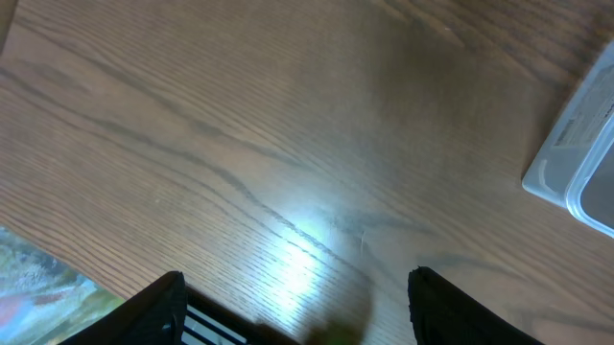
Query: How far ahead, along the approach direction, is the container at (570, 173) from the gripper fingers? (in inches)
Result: It's 5.3 inches.
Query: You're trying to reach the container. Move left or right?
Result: Right, I think.
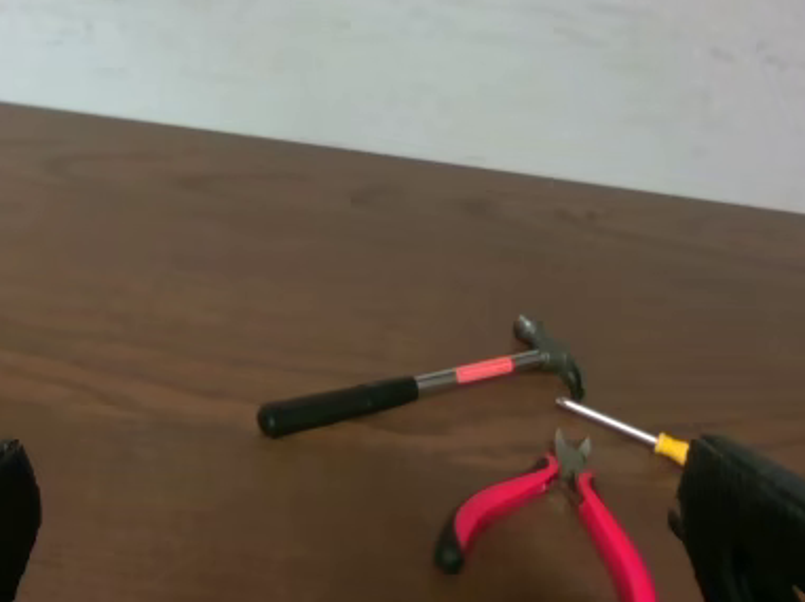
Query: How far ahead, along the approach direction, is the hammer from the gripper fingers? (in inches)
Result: It's 7.4 inches.
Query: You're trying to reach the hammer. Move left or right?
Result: Left, I think.
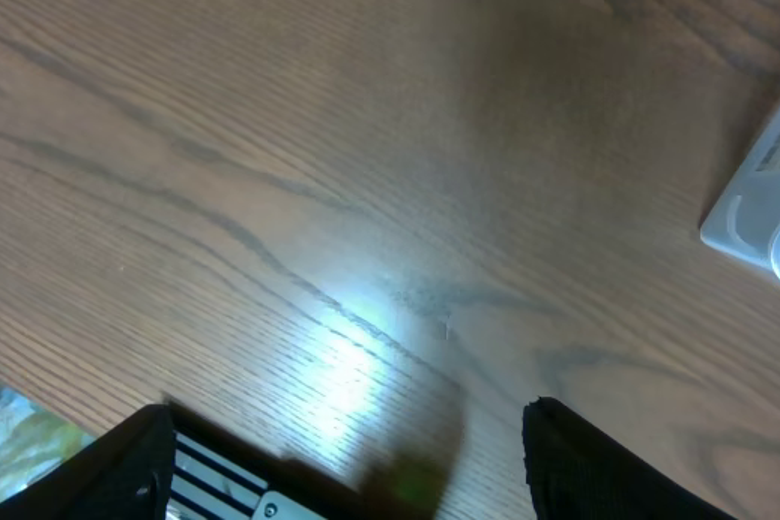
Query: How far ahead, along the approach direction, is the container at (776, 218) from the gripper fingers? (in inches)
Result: It's 5.5 inches.
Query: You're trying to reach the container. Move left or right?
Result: Right, I think.
